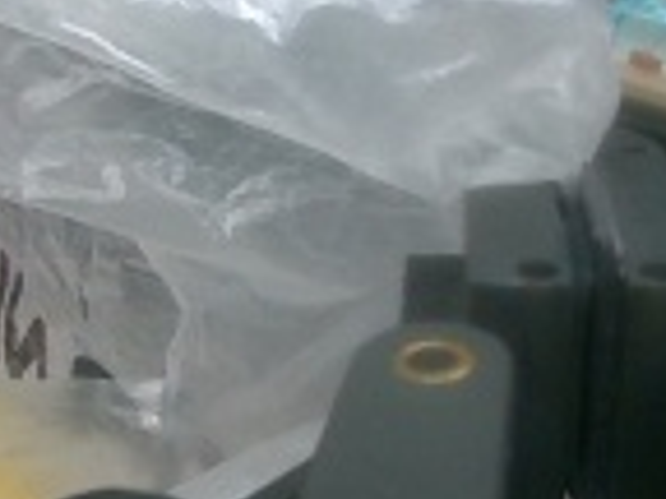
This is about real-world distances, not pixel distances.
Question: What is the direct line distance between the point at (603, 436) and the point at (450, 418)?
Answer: 2.1 cm

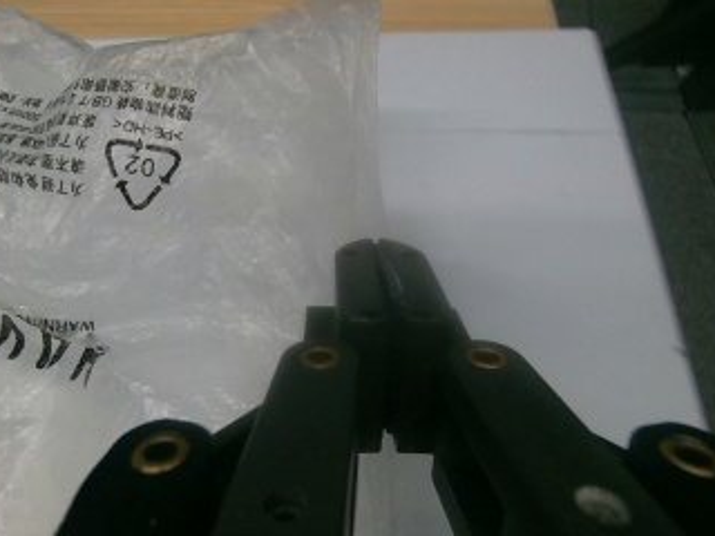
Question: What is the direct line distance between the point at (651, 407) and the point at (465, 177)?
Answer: 8.2 cm

